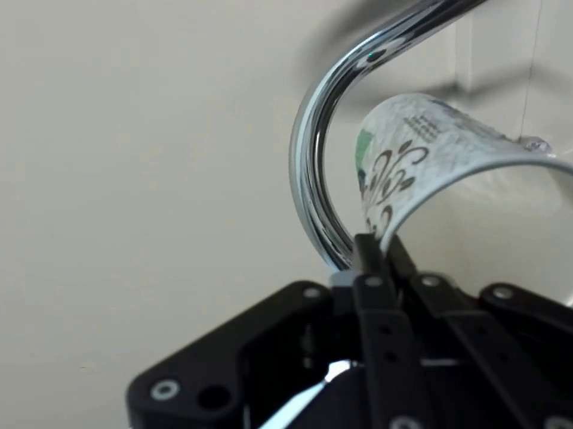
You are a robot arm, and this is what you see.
Input: What's nearer the camera in this picture, the chrome faucet @ (308,155) or the held cup @ (424,155)?
Output: The held cup
Input: Is it more than 80 cm from the camera to point (47,341)? Answer yes or no.
Output: No
Input: Compute the depth of point (417,90) in camera coordinates. Measure in centimetres.
Output: 54.9 cm
Input: Given point (181,190) and point (317,379), return the one closer to the camera.
Output: Point (317,379)
